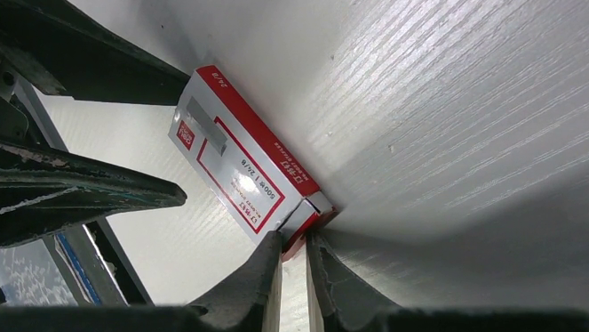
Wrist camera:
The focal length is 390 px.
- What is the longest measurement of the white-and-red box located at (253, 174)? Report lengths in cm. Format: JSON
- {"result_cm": 7.6}
